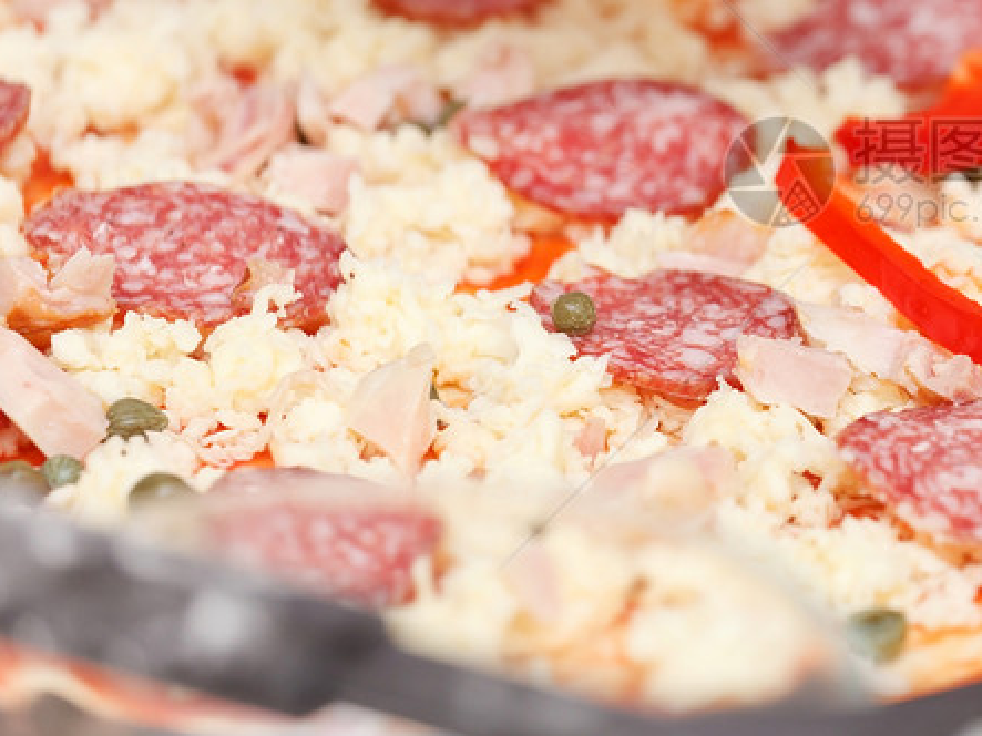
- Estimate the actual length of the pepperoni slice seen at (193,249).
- 2.0 inches.
